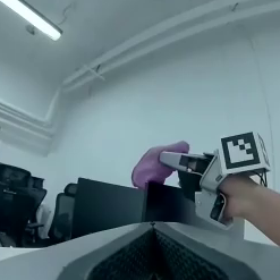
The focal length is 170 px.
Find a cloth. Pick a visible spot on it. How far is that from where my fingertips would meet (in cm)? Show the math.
Where the fingertips would meet: pixel (164, 217), depth ≈ 11.0 cm
Cloth: pixel (151, 171), depth ≈ 35.1 cm
Forward = object depth - fingertip depth = 35.1 - 11.0 = 24.1 cm
Right of the fingertips ≈ -1.1 cm
Down from the fingertips ≈ 1.5 cm
Total distance = √(forward² + right² + down²) = √(24.1² + (-1.1)² + 1.5²) = 24.2 cm
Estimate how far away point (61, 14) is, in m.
2.06
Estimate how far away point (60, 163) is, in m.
2.83
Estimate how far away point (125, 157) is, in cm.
195.8
